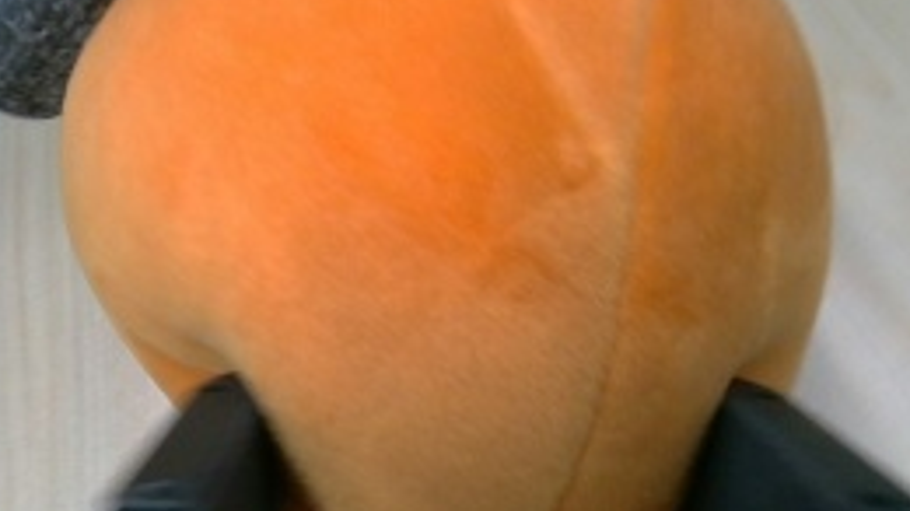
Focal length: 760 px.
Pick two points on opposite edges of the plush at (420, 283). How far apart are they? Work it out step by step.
Physical size ≈ 8.9 cm
Edge pixels: (92, 283), (824, 283)
Apparent size = 824 - 92 = 732 px
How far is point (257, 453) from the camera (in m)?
0.081
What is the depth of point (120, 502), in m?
0.067
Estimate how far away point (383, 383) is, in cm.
7.4
